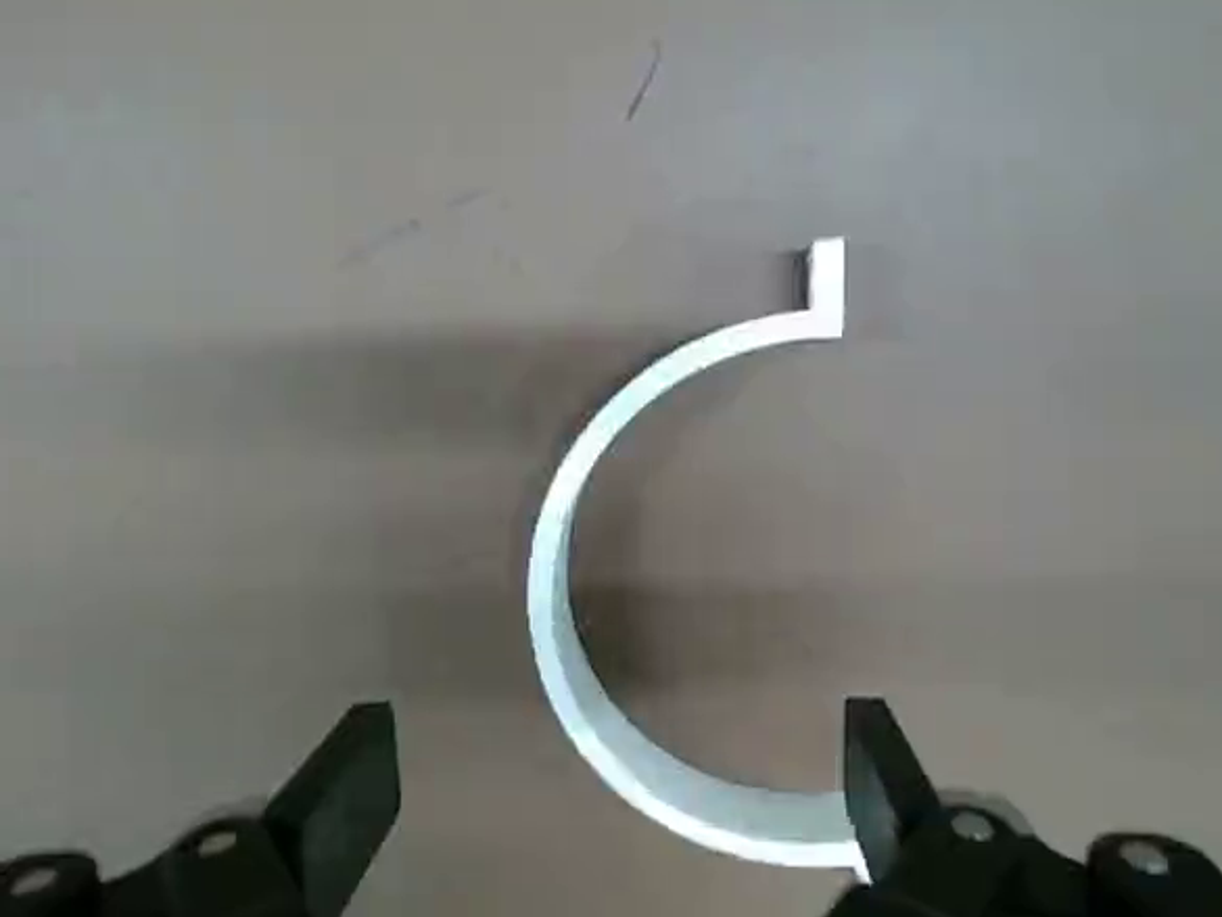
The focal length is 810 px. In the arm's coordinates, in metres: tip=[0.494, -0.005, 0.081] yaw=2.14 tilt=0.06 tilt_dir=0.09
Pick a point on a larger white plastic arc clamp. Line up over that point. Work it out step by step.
Larger white plastic arc clamp: pixel (748, 821)
Where the gripper would land: (650, 571)
Offset right in the picture ≈ 0.029 m
Offset up in the picture ≈ -0.072 m
Picture right, in the arm's axes = (cos(yaw), sin(yaw)) = (cos(2.14), sin(2.14)) = (-0.539, 0.842)
Picture up, in the arm's axes = (-sin(yaw), cos(yaw)) = (-0.842, -0.539)
Move = offset right × picture right + offset up × picture up = 0.029 × (-0.539, 0.842) + (-0.072) × (-0.842, -0.539) = (0.045, 0.063) m
Target = tip + move = (0.494, -0.005) + (0.045, 0.063) = (0.539, 0.058) m
Length of the move = √(0.045² + 0.063²) = 0.077 m
Lined up before moving (within 0.02 m)? 0.077 ≥ 0.02, so no
